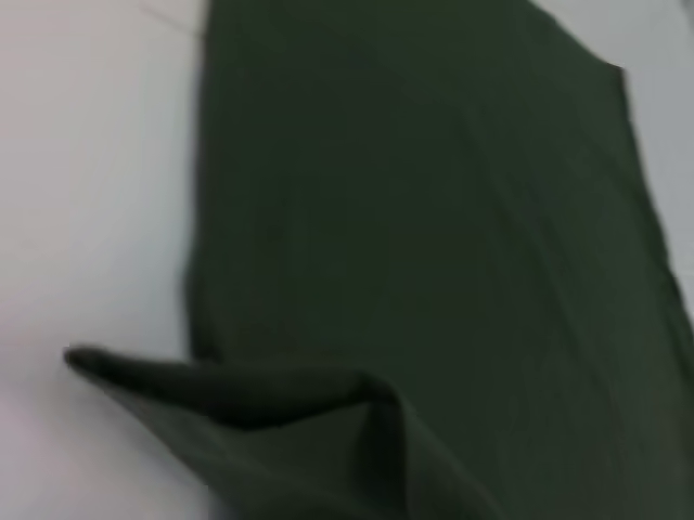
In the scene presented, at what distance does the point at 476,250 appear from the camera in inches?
17.45

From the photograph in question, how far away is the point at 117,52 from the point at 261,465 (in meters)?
0.199

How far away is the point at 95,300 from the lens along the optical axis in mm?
259

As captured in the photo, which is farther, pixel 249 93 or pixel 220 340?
pixel 249 93

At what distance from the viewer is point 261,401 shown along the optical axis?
0.920 feet

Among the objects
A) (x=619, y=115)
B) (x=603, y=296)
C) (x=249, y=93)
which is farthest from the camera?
(x=619, y=115)

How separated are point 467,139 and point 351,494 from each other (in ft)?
0.954

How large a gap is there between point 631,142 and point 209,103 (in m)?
0.520

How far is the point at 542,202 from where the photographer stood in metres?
0.529

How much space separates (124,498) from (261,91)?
8.71 inches

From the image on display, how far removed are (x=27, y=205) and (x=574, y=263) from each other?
40.8 cm

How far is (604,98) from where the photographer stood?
2.278 feet

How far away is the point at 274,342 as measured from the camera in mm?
302

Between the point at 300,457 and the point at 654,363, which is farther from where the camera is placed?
the point at 654,363

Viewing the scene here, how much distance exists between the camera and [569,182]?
57.3cm

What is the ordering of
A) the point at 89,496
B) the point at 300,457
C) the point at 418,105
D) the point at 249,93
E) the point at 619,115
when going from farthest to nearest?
the point at 619,115 > the point at 418,105 > the point at 249,93 > the point at 300,457 > the point at 89,496

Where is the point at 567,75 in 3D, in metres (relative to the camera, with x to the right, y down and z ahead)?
(0.224, -0.187, 0.656)

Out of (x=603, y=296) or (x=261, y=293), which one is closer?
(x=261, y=293)

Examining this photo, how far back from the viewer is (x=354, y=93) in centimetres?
41.8

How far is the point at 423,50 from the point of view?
0.493 m

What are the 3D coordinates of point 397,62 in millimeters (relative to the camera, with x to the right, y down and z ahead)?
(41, -142, 465)

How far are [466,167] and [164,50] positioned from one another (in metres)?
0.232

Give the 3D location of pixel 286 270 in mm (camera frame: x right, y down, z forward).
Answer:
(-26, 3, 323)
